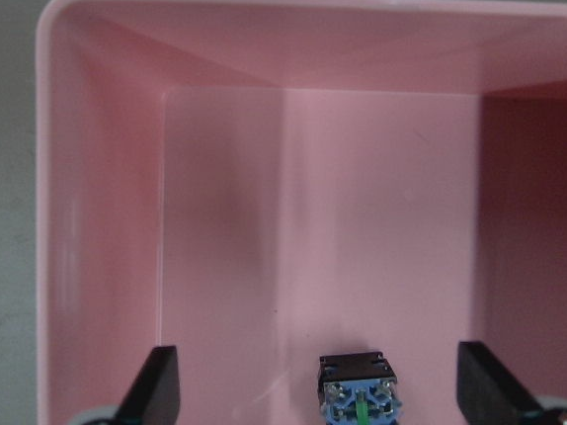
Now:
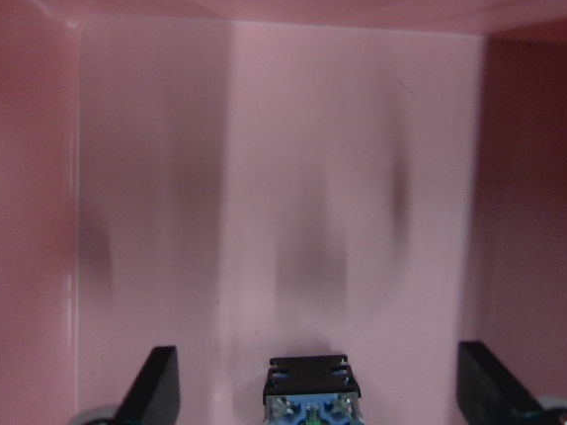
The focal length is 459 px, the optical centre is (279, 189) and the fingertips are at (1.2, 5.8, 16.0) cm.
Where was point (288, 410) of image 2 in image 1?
[340, 394]
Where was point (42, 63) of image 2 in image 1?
[142, 126]
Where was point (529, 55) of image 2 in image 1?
[516, 109]
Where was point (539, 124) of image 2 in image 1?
[528, 162]
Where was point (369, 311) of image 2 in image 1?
[399, 315]
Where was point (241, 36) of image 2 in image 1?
[291, 99]
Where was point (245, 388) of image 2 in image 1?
[300, 382]
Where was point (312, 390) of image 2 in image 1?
[360, 377]
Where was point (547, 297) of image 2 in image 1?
[542, 302]
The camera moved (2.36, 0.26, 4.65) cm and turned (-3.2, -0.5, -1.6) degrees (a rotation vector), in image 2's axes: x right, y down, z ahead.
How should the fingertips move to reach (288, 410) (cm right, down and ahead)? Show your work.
In image 1: (340, 394)
Lens distortion: small
Corrected for the turn = (340, 394) rotated by (3.2, 0.5, 1.6) degrees = (337, 366)
Disparity in x = 337 - 288 = 49 px
Pixels from centre = 337 - 279 = 58 px
Depth = (focal length · move right - pixels from centre · move ahead) / disparity = (459 · 2.36 - 58 · 4.65) / 49 = (1083.24 - 269.7) / 49 = 813.54 / 49 = 16.6 cm
Right of the camera = (x - centre x) · depth / focal length = (288 - 279) · 16.6 / 459 = 0.3 cm
Down from the camera = (y - centre y) · depth / focal length = (410 - 189) · 16.6 / 459 = 8.0 cm
Offset = (right, down, depth) - fingertips = (0.3, 8.0, 16.6) - (1.2, 5.8, 16.0) = (-0.9, 2.2, 0.6) cm
Between the fingers? no
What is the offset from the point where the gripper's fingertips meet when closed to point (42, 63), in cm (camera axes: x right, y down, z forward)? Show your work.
In image 1: (142, 126)
Lens distortion: small
Corrected for the turn = (142, 126) rotated by (3.2, 0.5, 1.6) degrees = (147, 96)
Disparity in x = 147 - 42 = 105 px
Pixels from centre = 147 - 279 = -132 px
Depth = (focal length · move right - pixels from centre · move ahead) / disparity = (459 · 2.36 - (-132) · 4.65) / 105 = (1083.24 - (-613.8)) / 105 = 1697.04 / 105 = 16.2 cm
Right of the camera = (x - centre x) · depth / focal length = (42 - 279) · 16.2 / 459 = -8.4 cm
Down from the camera = (y - centre y) · depth / focal length = (63 - 189) · 16.2 / 459 = -4.4 cm
Offset = (right, down, depth) - fingertips = (-8.4, -4.4, 16.2) - (1.2, 5.8, 16.0) = (-9.6, -10.2, 0.2) cm
Between the fingers? no
